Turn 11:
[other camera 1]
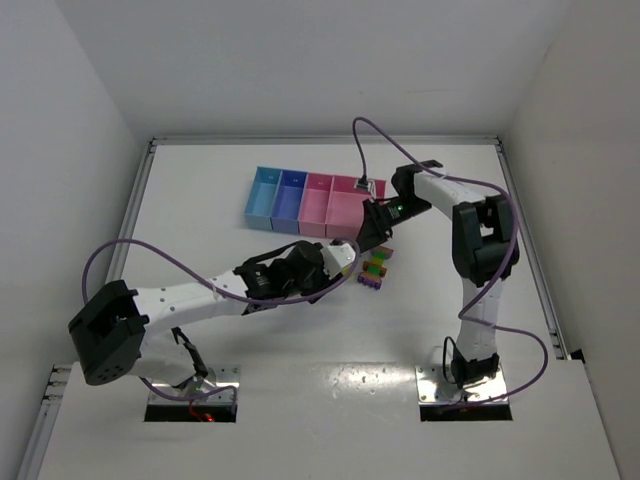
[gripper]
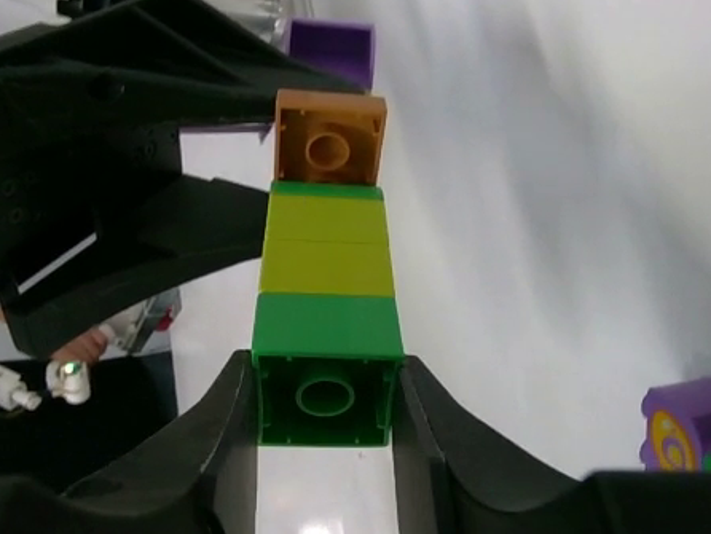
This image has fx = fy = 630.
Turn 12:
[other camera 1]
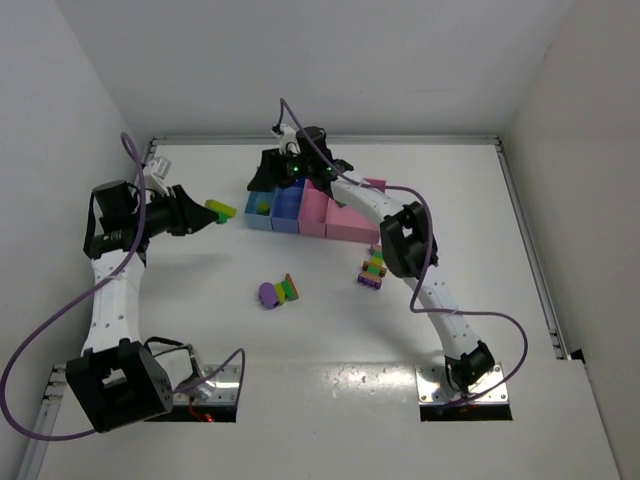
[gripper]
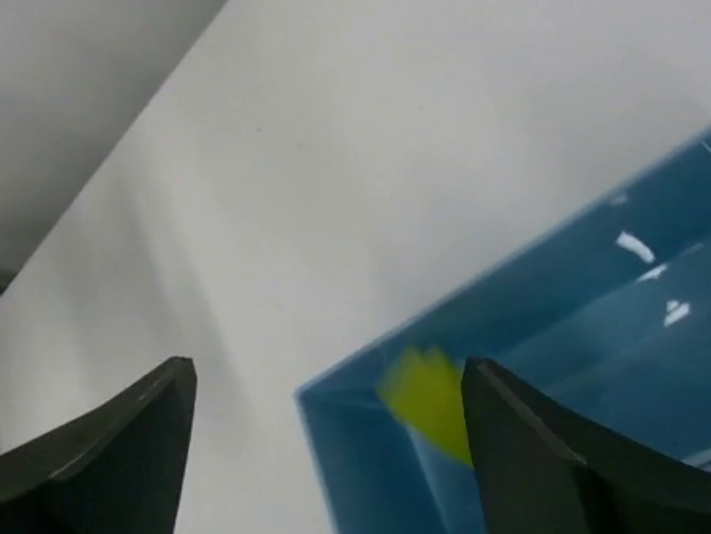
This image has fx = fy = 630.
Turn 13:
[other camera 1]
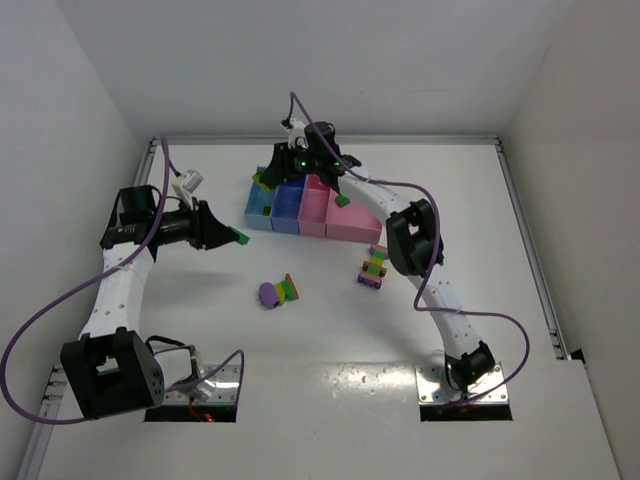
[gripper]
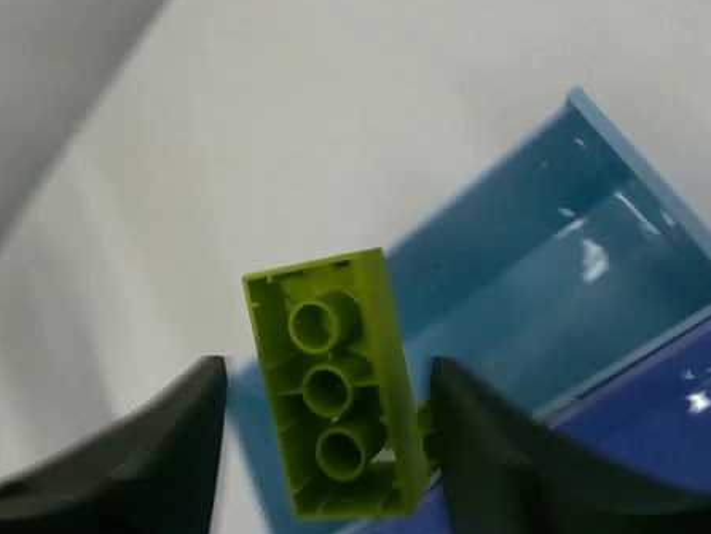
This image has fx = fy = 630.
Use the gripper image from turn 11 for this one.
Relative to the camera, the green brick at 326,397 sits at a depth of 0.143 metres.
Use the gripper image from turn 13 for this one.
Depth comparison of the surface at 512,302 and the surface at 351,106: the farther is the surface at 351,106.
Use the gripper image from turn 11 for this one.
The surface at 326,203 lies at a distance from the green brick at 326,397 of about 0.058 metres.
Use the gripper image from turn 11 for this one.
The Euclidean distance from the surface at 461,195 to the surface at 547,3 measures 0.099 metres.
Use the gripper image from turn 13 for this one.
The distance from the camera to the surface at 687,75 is 0.244 metres.
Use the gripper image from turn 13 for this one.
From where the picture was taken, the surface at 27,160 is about 0.599 metres away.
